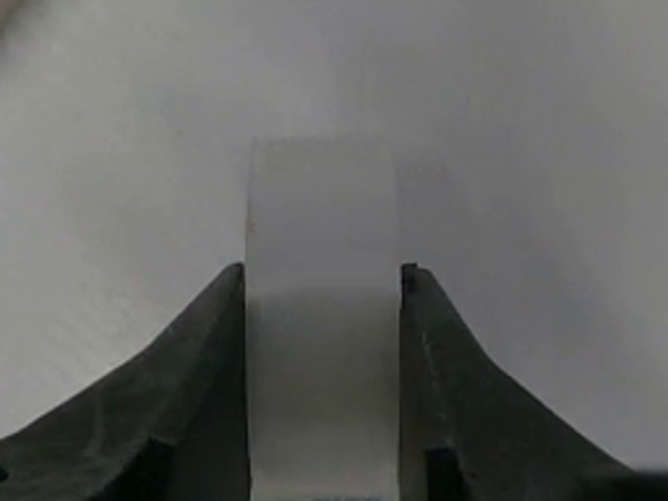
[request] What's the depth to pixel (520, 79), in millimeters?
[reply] The depth is 180 mm.
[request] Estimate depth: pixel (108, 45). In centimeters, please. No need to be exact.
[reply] Maybe 17 cm.
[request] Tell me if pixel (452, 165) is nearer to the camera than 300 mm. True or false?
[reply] true
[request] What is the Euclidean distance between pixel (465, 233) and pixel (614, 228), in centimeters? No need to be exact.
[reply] Straight line: 3 cm.
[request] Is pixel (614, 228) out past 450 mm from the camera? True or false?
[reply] false
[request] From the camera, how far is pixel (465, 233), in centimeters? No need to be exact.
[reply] Estimated at 19 cm.
